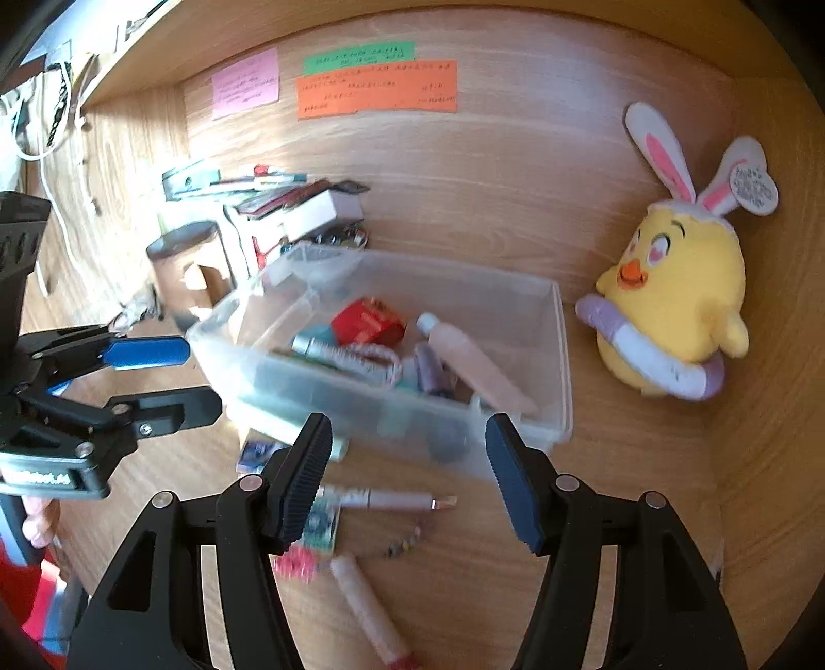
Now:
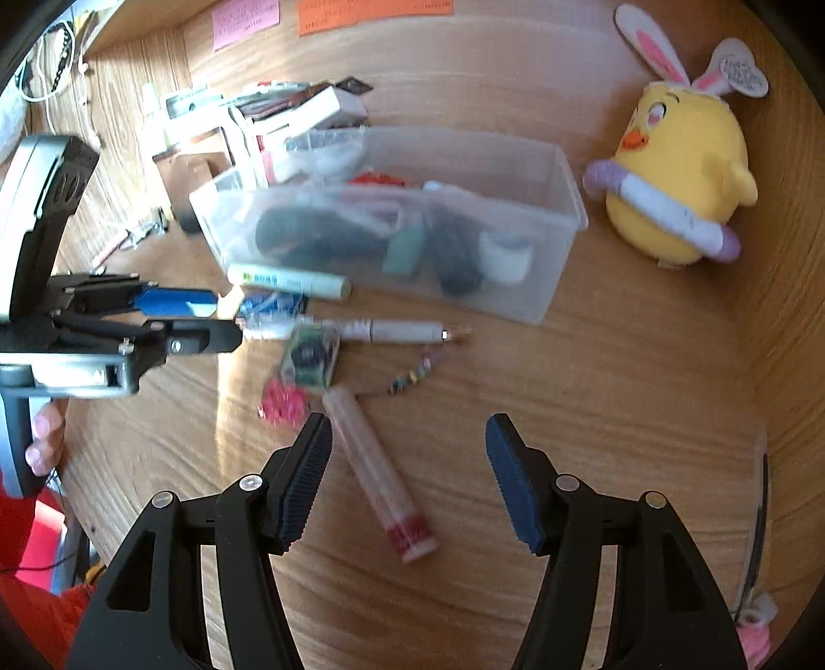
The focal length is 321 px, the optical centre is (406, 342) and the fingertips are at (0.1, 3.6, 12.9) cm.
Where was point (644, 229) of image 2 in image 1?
[632, 374]
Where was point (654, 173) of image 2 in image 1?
[648, 318]
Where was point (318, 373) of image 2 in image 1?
[324, 540]
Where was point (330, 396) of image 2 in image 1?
[336, 561]
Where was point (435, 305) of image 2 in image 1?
[425, 468]
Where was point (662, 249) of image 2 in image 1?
[646, 388]
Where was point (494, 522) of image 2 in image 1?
[469, 653]
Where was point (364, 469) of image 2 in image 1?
[368, 622]
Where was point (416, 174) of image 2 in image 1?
[411, 303]
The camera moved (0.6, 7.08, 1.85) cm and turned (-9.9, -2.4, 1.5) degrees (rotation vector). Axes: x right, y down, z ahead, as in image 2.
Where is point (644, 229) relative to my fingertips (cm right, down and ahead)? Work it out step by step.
In image 1: (632, 374)
Lens distortion: too large to triangulate
Estimated depth ≈ 18.6 cm
Right of the camera ≈ 18.5 cm
Down from the camera ≈ -8.8 cm
From the fingertips = (right, down, depth) − fingertips = (18.5, -8.8, 18.6) − (0.1, 3.6, 12.9) = (18.4, -12.4, 5.7) cm
Between the fingers? no
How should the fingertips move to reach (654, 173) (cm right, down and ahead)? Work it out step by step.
In image 1: (648, 318)
Lens distortion: too large to triangulate
Estimated depth ≈ 15.7 cm
Right of the camera ≈ 18.2 cm
Down from the camera ≈ -12.5 cm
From the fingertips = (right, down, depth) − fingertips = (18.2, -12.5, 15.7) − (0.1, 3.6, 12.9) = (18.1, -16.1, 2.8) cm
Between the fingers? no
